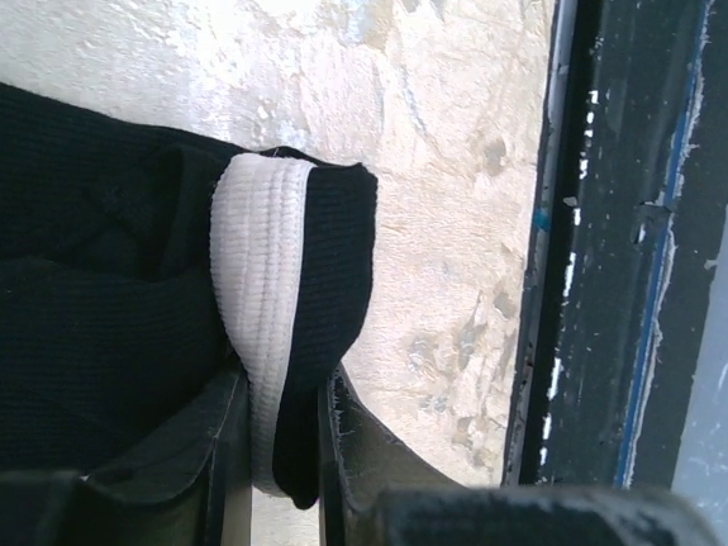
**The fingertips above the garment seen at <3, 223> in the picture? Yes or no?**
no

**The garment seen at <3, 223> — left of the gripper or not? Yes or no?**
yes

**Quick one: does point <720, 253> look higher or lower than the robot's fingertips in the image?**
higher

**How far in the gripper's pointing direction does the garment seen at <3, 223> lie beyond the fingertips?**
7 mm

